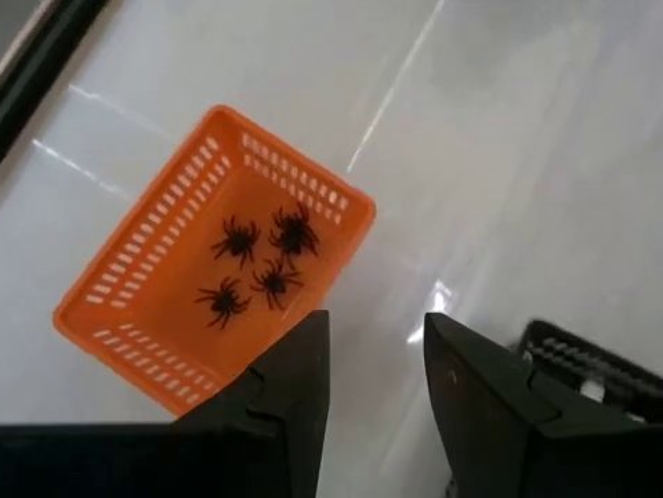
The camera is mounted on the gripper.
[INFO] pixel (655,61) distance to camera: 13.0 in
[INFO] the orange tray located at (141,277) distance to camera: 11.1 in
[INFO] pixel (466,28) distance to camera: 13.1 in
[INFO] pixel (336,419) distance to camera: 11.2 in
